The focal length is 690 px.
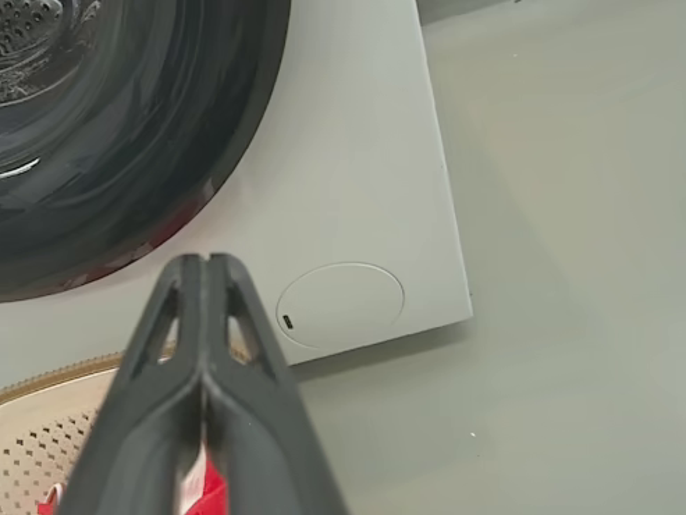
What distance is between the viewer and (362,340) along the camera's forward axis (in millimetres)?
642

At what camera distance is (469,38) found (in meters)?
1.106

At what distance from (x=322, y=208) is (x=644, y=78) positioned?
1.852 feet

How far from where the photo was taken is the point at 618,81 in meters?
0.925

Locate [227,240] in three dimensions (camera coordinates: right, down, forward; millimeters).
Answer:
(-91, -14, 532)

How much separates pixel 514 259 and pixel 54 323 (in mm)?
454

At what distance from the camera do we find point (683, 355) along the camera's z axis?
24.10 inches

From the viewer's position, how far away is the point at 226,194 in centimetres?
51.0

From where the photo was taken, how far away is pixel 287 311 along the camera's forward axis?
1.956ft

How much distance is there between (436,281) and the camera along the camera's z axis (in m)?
0.614

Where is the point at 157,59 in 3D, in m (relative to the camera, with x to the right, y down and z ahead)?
(-0.118, -0.126, 0.428)

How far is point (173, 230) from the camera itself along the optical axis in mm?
486

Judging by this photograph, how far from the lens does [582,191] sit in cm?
78.7

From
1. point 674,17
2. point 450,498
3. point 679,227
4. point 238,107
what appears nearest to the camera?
point 238,107

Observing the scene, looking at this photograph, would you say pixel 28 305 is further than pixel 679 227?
No

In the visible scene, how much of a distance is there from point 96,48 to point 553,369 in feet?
1.491

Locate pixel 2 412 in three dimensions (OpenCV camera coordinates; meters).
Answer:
(-0.283, 0.130, 0.539)

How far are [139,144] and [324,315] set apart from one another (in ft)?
0.782

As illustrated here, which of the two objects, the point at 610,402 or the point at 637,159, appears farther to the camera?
the point at 637,159

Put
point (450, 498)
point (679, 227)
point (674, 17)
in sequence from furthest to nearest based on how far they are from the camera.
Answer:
point (674, 17), point (679, 227), point (450, 498)

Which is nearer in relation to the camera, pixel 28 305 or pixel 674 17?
pixel 28 305

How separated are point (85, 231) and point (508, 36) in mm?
807

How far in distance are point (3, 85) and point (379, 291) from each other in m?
0.342
